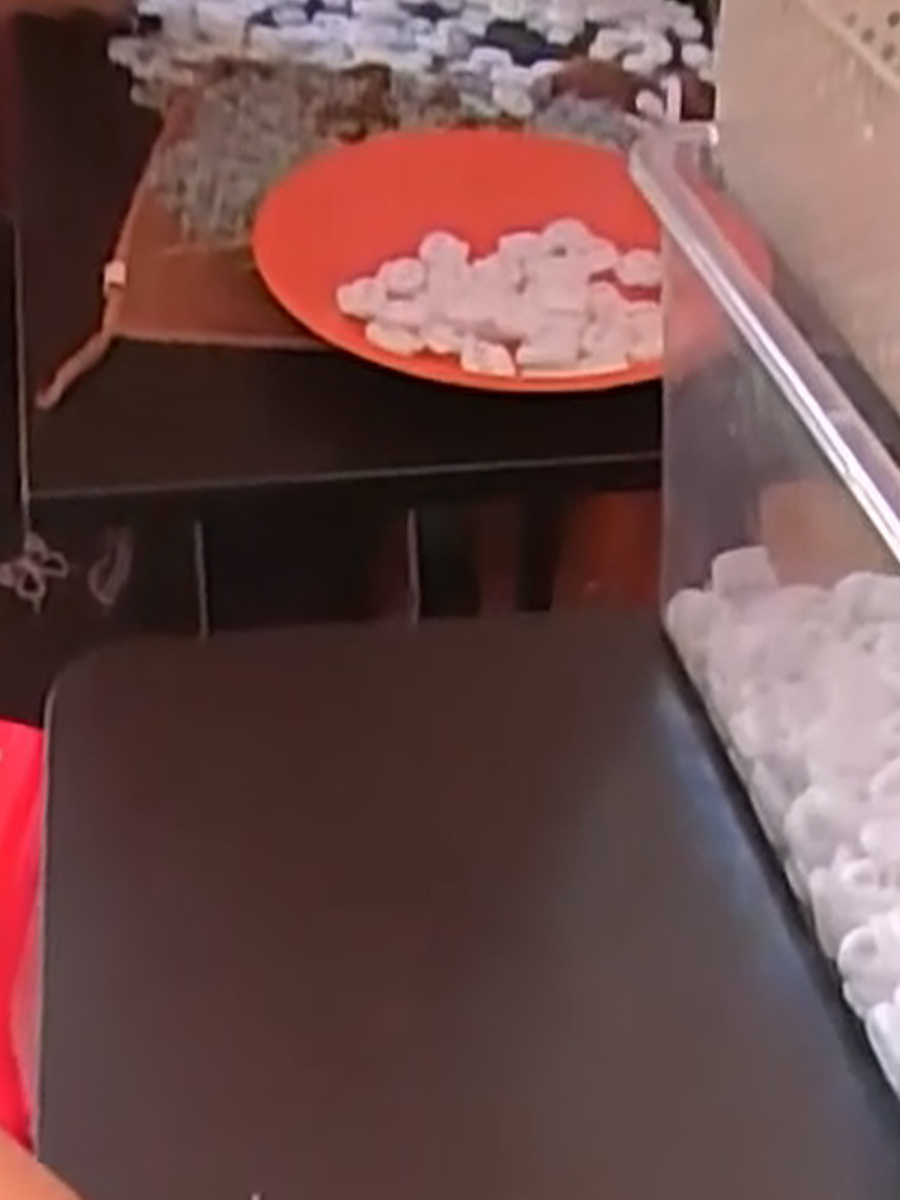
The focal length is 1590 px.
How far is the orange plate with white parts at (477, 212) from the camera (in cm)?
62.1
